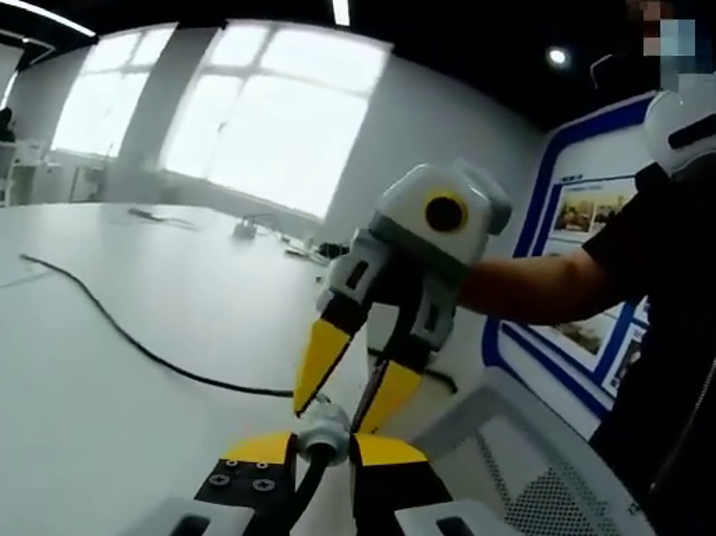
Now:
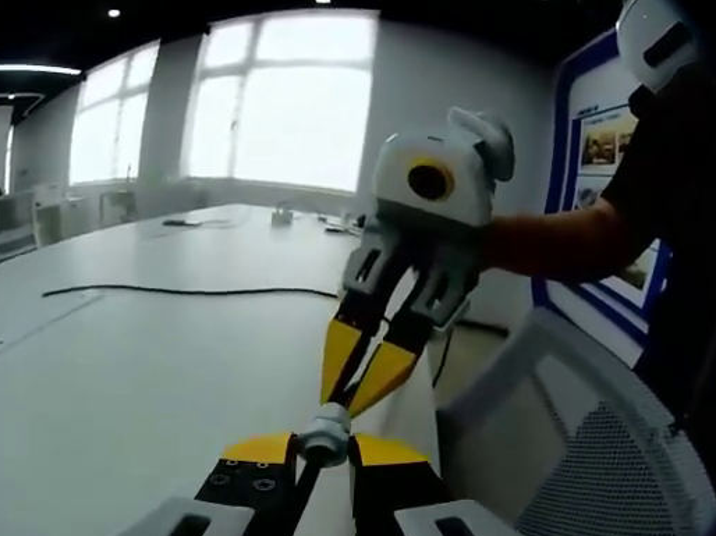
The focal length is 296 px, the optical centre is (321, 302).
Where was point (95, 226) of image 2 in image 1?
[64, 197]
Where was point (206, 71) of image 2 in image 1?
[210, 67]
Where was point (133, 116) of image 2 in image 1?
[129, 93]
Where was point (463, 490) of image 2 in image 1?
out of view
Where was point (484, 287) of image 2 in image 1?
hidden
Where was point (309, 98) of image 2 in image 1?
[301, 116]
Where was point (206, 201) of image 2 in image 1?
[176, 198]
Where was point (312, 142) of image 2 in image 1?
[293, 161]
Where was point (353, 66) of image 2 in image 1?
[351, 93]
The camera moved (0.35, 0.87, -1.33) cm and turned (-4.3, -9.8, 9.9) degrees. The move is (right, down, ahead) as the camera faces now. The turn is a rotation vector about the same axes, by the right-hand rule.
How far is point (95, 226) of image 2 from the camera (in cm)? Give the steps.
Same point in image 1: (64, 197)
Lens distortion: too large to triangulate
Depth by eye ≈ 265.6 cm
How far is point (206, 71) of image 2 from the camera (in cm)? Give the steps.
Same point in image 1: (210, 67)
Lens distortion: too large to triangulate
Depth by eye ≈ 216.4 cm
